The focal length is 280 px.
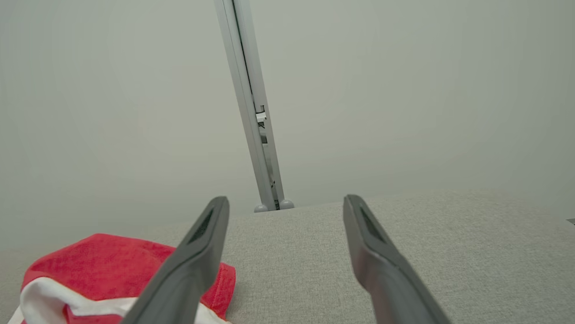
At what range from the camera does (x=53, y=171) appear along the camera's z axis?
72.6cm

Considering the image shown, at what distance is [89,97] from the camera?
660mm

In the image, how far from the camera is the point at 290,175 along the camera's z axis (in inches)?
29.72

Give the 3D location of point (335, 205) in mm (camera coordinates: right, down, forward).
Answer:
(78, 71, 467)

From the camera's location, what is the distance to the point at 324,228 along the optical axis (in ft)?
1.315

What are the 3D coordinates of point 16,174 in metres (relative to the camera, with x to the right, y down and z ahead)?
(-0.727, 0.033, 0.726)

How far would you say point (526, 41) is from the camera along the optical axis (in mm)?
611

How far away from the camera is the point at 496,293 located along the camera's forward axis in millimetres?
260

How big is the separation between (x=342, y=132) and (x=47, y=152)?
0.758 meters

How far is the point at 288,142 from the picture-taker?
71.9 centimetres

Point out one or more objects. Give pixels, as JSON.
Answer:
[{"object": "garment", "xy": [104, 272]}]

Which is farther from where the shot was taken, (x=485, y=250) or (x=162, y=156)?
(x=162, y=156)

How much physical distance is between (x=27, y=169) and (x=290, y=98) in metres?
0.719

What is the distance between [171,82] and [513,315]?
0.697 metres

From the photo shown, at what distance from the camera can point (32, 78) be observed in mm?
638

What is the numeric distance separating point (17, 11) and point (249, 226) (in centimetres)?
70.7

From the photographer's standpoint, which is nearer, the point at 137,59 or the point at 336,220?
the point at 336,220
